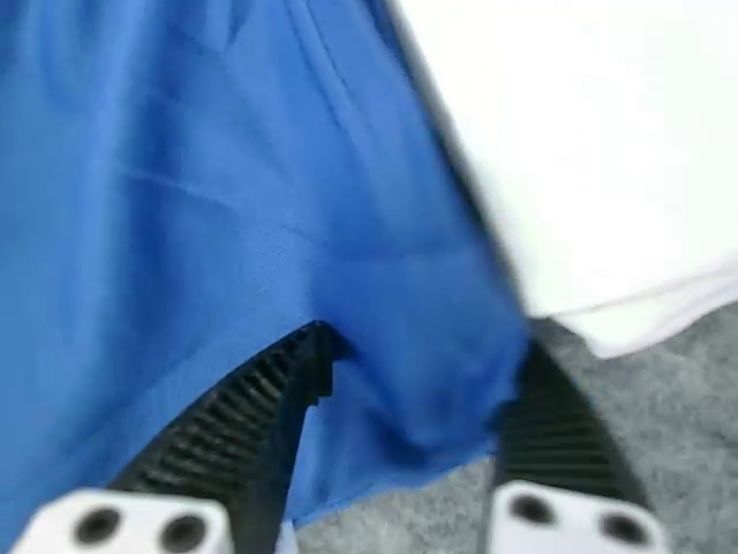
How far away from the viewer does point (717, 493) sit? About 4.9in
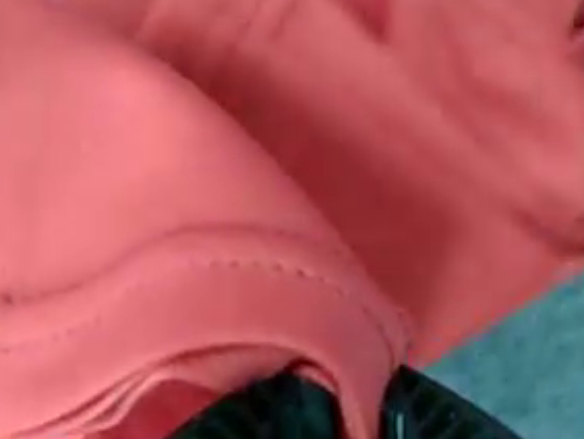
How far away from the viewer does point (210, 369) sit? About 5.4in
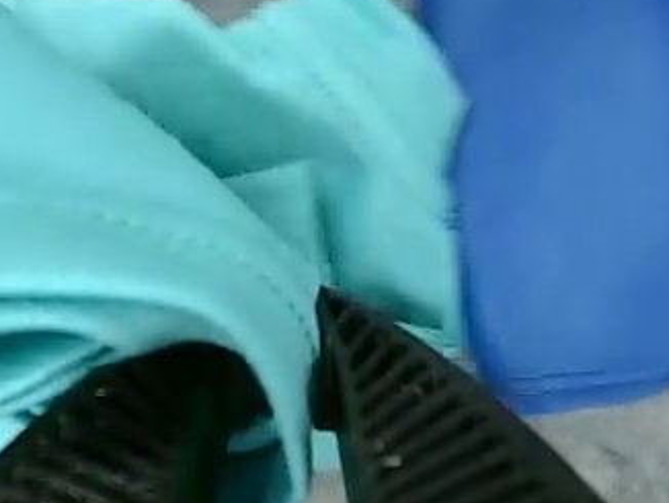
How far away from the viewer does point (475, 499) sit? About 3.6in
